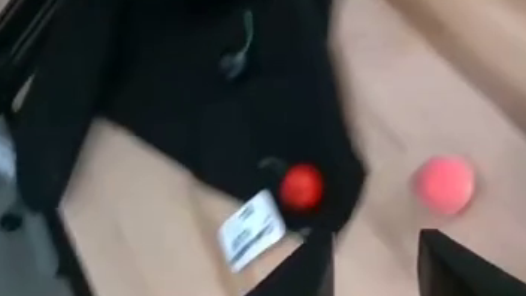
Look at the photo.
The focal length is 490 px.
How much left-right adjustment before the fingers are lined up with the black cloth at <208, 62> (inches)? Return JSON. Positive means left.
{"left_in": 4.1}
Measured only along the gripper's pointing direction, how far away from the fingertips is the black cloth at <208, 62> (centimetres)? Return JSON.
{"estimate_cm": 26.8}
